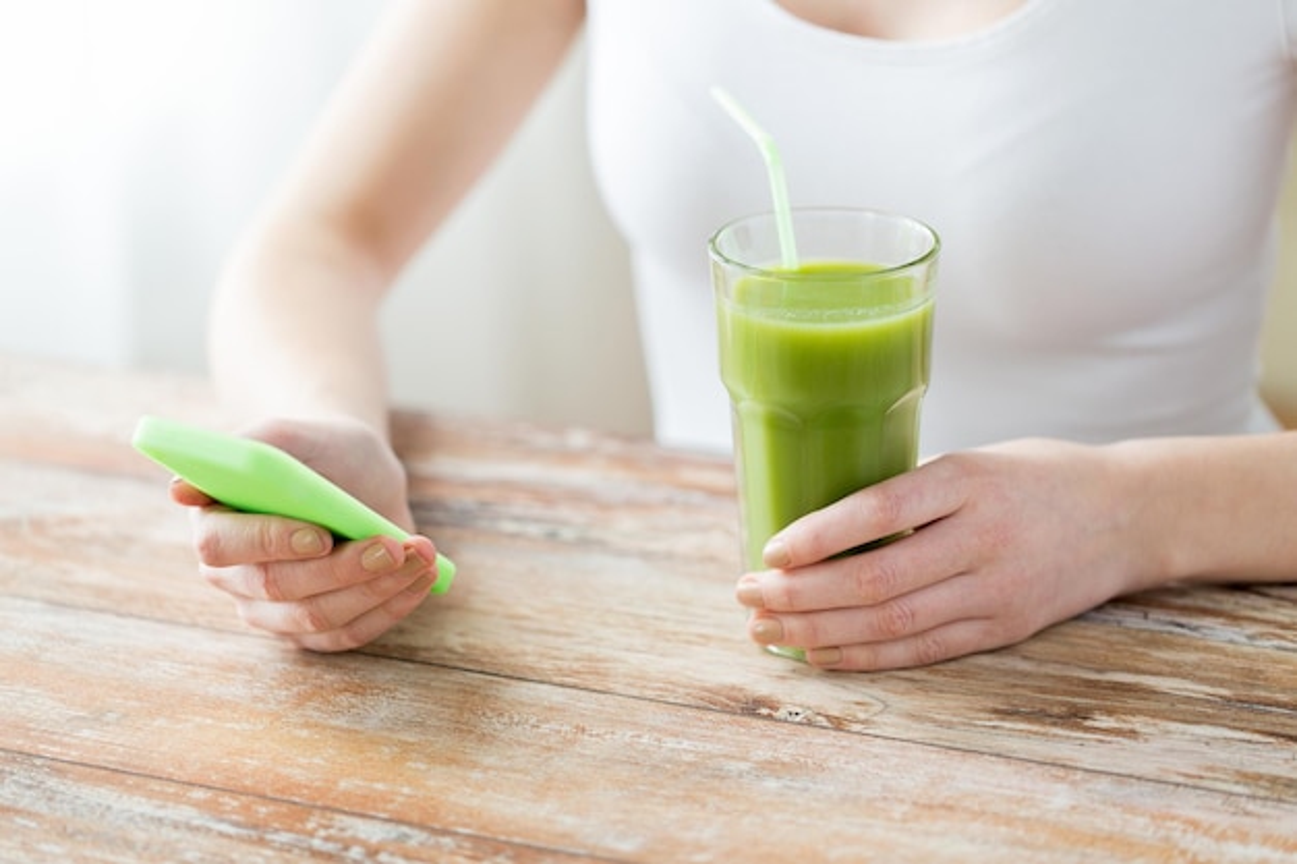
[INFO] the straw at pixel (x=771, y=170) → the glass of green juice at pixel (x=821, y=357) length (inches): 3
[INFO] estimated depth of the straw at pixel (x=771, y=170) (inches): 35
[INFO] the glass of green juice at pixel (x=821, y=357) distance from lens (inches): 35
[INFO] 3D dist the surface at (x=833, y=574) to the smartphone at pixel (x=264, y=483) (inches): 8
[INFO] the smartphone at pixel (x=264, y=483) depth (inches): 35
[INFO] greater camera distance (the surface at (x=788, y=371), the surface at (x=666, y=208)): surface at (x=666, y=208)
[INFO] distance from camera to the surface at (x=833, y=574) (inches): 36
